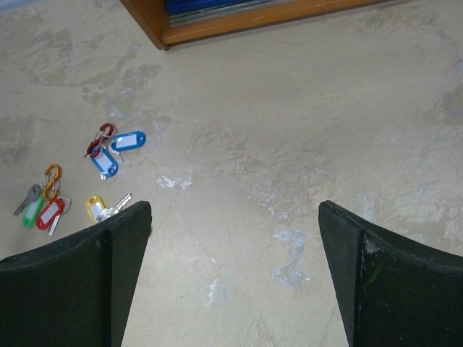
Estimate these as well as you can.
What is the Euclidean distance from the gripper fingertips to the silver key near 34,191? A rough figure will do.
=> 14 inches.
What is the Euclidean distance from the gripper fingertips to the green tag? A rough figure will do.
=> 14 inches.
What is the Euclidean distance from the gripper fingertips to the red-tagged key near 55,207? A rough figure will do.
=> 13 inches.
